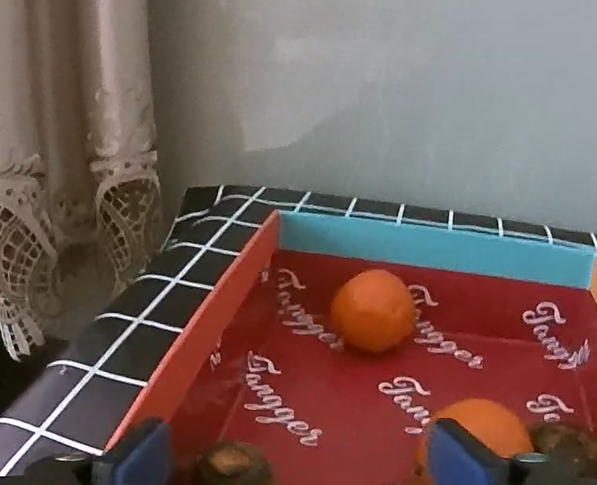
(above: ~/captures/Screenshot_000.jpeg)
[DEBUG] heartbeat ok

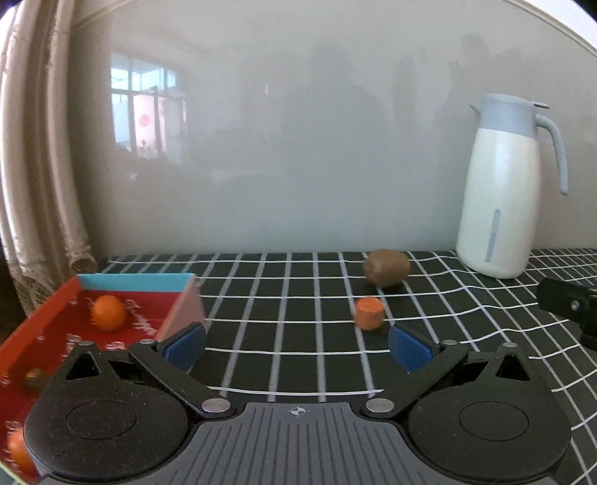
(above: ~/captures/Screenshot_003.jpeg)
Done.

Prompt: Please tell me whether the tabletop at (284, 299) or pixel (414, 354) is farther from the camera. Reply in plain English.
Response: The tabletop at (284, 299) is the farther one.

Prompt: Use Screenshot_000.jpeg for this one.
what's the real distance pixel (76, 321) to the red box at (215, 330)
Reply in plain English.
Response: I'd say 383 mm.

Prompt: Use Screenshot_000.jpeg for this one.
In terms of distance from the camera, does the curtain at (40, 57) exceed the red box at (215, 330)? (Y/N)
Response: Y

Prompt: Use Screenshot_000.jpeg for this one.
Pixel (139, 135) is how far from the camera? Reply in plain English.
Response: Maybe 499 mm.

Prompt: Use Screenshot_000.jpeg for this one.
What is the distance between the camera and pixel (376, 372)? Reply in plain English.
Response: 268 mm from the camera.

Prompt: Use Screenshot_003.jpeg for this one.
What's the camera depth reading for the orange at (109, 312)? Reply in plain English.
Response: Close to 240 mm.

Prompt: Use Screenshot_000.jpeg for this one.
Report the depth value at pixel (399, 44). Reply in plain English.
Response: I'd estimate 459 mm.

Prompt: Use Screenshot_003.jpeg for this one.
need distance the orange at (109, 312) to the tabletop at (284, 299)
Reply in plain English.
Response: Just about 199 mm.

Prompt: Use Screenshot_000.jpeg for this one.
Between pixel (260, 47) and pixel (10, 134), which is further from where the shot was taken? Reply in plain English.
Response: Pixel (260, 47) is more distant.

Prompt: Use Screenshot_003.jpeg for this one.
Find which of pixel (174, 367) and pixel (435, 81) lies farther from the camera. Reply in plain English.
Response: That would be pixel (435, 81).

